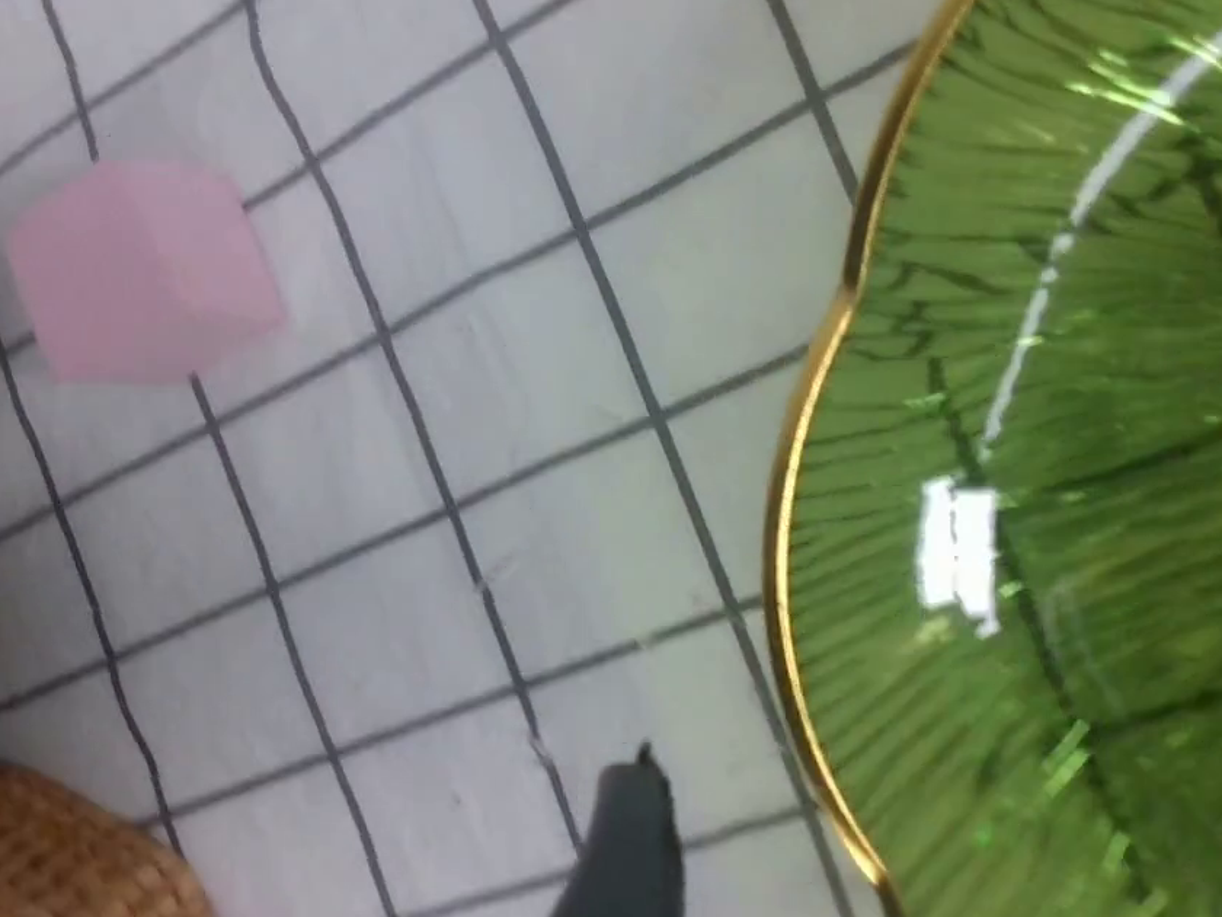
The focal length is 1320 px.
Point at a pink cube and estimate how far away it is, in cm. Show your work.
Location: (134, 249)
Edge pixels: (30, 314), (252, 227)
Size in pixels = √((252 - 30)² + (314 - 227)²) = 238 px
Actual size ≈ 5.0 cm
Distance = focal length × actual size / size in pixels = 1320 × 5.0 / 238 = 27.7 cm
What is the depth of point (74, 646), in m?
0.32
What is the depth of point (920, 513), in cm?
21.9
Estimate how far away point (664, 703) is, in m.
0.26
